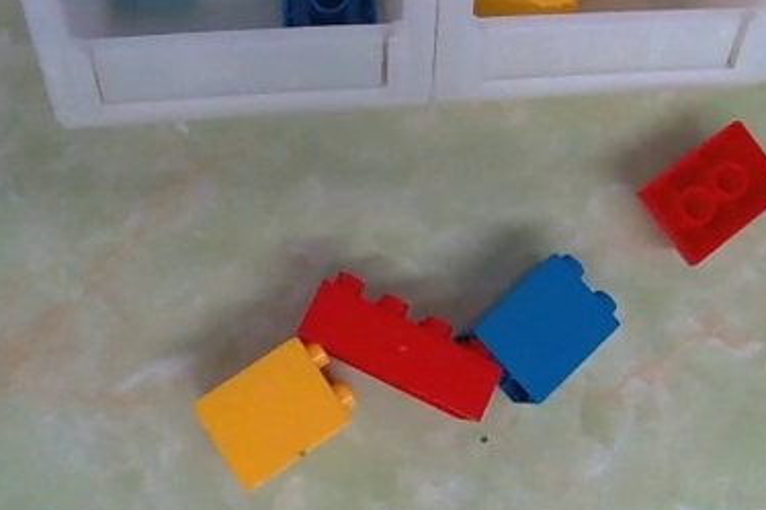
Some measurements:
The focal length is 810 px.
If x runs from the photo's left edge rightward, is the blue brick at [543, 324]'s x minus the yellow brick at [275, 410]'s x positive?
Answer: yes
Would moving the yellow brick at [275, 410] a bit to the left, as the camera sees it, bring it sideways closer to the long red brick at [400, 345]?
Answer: no
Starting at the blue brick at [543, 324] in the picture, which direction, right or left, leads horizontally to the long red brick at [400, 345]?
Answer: left
